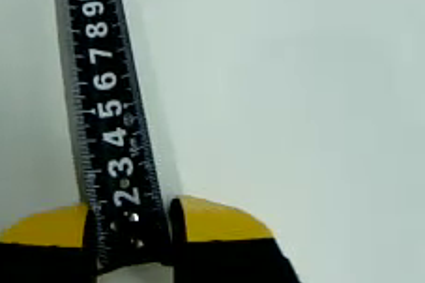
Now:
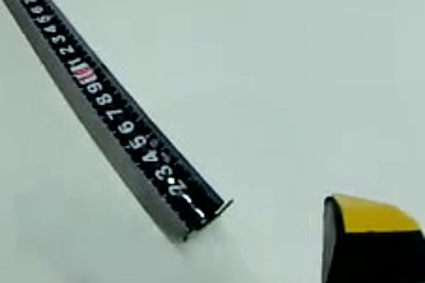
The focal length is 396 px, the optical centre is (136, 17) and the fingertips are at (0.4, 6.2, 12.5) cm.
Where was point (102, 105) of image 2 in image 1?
[89, 38]
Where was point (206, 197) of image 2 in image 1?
[150, 209]
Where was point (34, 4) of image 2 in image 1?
out of view
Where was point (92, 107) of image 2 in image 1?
[73, 38]
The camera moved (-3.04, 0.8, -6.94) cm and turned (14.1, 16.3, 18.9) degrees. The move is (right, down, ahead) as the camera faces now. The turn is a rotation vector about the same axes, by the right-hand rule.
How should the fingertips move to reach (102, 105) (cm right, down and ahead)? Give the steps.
Match in image 1: (89, 38)
Lens distortion: small
Without the rotation = (89, 38) rotated by (-14.1, -16.3, -18.9) degrees = (-8, 180)
Shift in x = -8 - 102 = -110 px
Pixels from centre = -8 - 136 = -144 px
Depth = (focal length · move right - pixels from centre · move ahead) / shift = (396 · (-3.04) - (-144) · (-6.94)) / (-110) = (-1203.84 - 999.36) / (-110) = -2203.2 / (-110) = 20.0 cm
Right of the camera ≈ -1.8 cm
Down from the camera ≈ 4.6 cm
Offset = (right, down, depth) - fingertips = (-1.8, 4.6, 20.0) - (0.4, 6.2, 12.5) = (-2.2, -1.6, 7.5) cm
Would the fingertips close on that exact spot? no
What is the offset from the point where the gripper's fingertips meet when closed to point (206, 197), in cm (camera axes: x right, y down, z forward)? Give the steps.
Match in image 1: (150, 209)
Lens distortion: large, but it has little effect on this depth
Without the rotation = (150, 209) rotated by (-14.1, -16.3, -18.9) degrees = (122, 351)
Shift in y = 351 - 197 = 154 px
Pixels from centre = 351 - 17 = 334 px
Depth = (focal length · move down - pixels from centre · move ahead) / shift = (396 · 0.8 - 334 · (-6.94)) / 154 = (316.8 - (-2317.96)) / 154 = 2634.76 / 154 = 17.1 cm
Right of the camera ≈ 3.3 cm
Down from the camera ≈ 8.5 cm
Offset = (right, down, depth) - fingertips = (3.3, 8.5, 17.1) - (0.4, 6.2, 12.5) = (2.9, 2.3, 4.6) cm
Would the fingertips close on that exact spot? no
